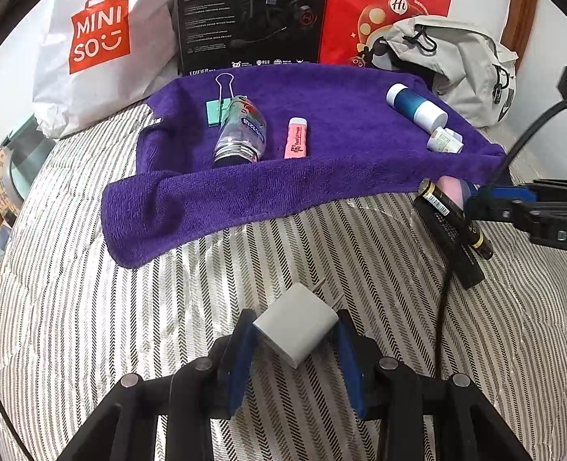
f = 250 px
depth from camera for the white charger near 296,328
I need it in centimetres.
The white charger near 296,328 is at a depth of 9.8 centimetres.

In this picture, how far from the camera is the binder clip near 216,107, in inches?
The camera is separated from the binder clip near 216,107 by 8.6 inches.

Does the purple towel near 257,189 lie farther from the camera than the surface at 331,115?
No

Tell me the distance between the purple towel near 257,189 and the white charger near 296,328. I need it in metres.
As the crow flies, the purple towel near 257,189 to the white charger near 296,328 is 0.085 metres.

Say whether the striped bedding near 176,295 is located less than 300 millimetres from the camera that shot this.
Yes

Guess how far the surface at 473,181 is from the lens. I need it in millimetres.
Seen from the camera, the surface at 473,181 lies at a depth of 197 millimetres.

